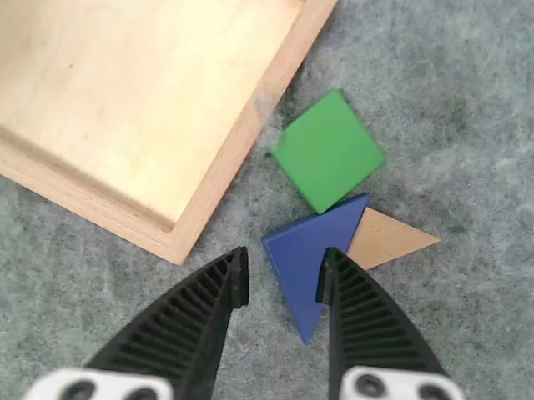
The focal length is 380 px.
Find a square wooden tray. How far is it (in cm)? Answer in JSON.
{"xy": [138, 102], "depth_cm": 14.8}
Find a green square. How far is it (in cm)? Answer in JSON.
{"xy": [327, 152], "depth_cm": 15.1}
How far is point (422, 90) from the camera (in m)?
0.16
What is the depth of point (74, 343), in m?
0.16
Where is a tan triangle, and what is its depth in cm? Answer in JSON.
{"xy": [382, 239], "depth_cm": 15.6}
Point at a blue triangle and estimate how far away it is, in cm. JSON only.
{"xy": [295, 247], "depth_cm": 15.3}
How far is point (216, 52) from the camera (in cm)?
14.9
